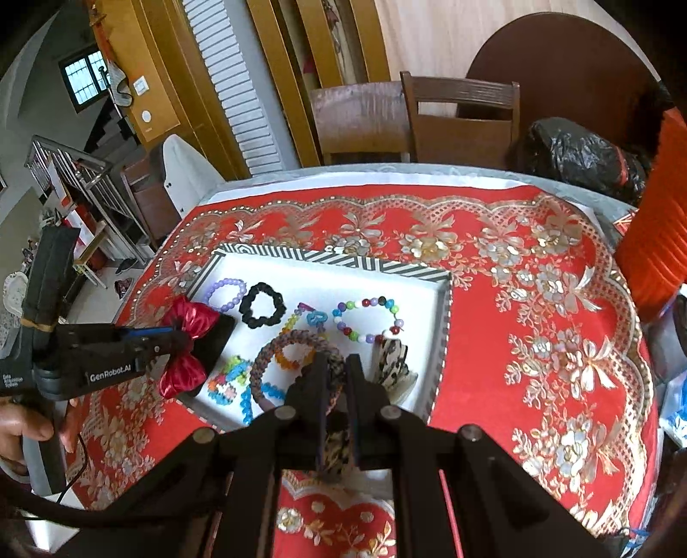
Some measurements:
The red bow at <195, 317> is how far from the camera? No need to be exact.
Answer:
23cm
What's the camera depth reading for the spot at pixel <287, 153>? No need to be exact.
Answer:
110cm
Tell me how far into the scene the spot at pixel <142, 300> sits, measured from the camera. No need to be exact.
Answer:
41cm
